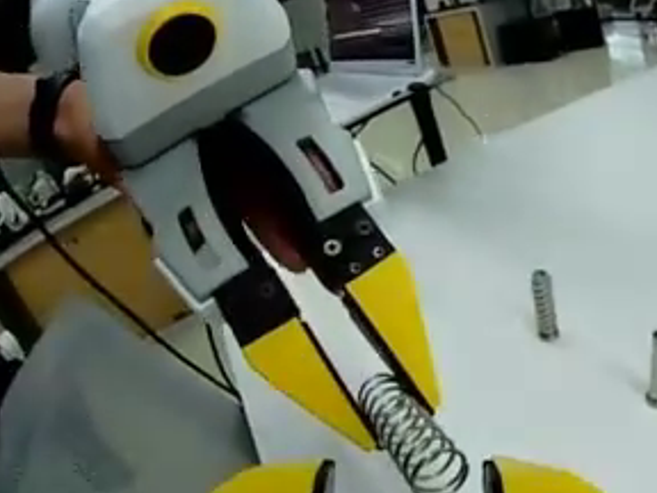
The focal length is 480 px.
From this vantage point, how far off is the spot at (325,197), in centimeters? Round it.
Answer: 16 cm
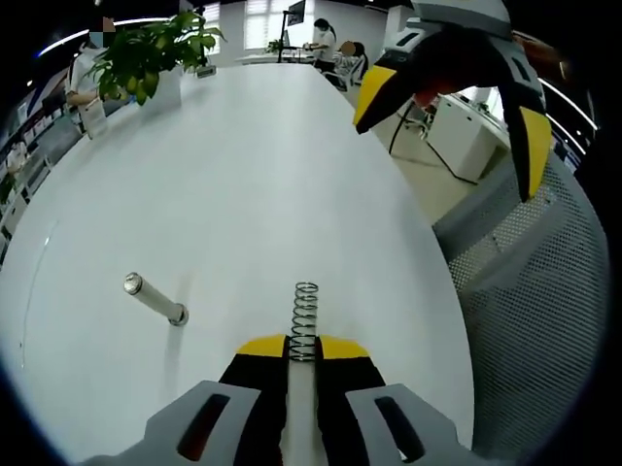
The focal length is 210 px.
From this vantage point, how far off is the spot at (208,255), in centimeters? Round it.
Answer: 15 cm
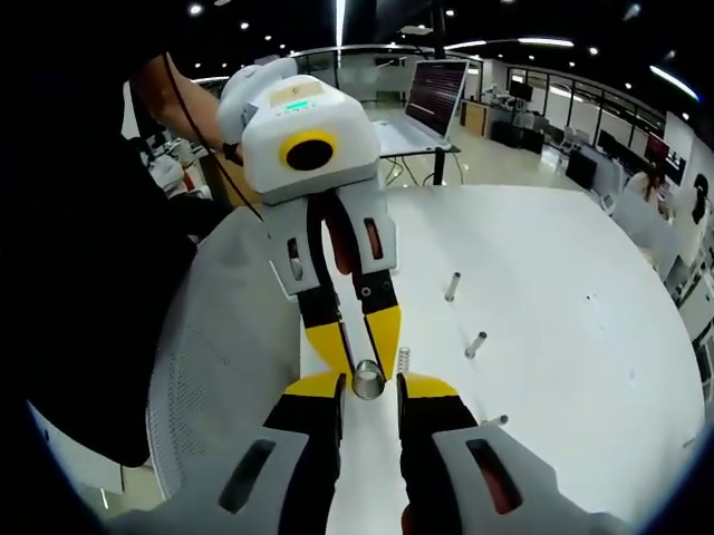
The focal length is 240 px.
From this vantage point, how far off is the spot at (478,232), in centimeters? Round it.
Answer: 50 cm
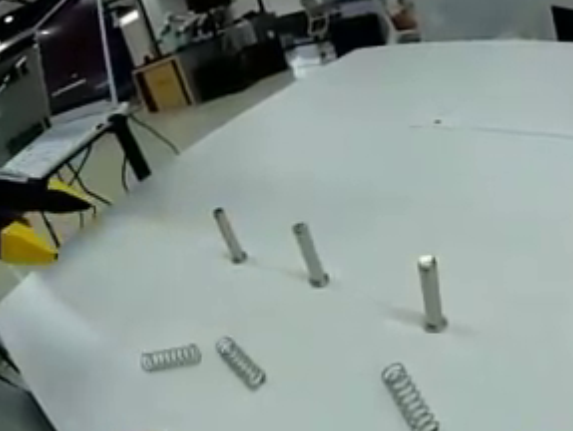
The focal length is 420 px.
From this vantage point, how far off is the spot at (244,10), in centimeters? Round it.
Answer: 563 cm
